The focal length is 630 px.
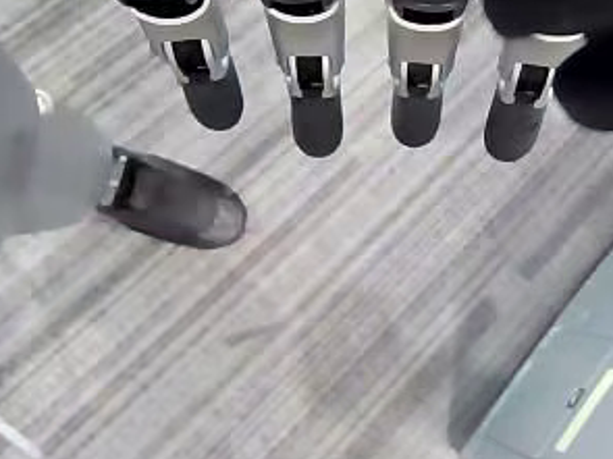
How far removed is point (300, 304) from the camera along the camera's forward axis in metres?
0.649

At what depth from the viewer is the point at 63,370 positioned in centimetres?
59.1

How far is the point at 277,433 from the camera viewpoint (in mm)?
645

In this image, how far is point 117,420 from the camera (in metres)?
0.604

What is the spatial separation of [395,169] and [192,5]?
55.8 centimetres

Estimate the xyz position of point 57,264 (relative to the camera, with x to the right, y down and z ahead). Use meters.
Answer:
(-0.219, 0.032, 0.588)

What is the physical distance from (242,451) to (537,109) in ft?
1.828

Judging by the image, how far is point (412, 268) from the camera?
0.684 m

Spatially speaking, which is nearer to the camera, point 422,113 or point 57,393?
point 422,113

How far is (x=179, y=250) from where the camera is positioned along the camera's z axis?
0.617m

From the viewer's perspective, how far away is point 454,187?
27.39 inches

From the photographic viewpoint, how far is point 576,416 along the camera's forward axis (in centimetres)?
51.2

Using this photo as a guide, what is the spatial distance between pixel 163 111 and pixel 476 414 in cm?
45.8

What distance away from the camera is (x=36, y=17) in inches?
22.93

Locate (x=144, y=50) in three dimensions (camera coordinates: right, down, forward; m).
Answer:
(-0.147, -0.165, 0.604)

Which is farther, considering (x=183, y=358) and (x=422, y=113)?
(x=183, y=358)

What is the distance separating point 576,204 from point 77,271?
1.818ft

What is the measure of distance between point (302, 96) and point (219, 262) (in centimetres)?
47.2

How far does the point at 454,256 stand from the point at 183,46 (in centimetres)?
59.1

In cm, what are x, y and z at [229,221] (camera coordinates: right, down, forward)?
(-7.1, -0.8, 60.7)
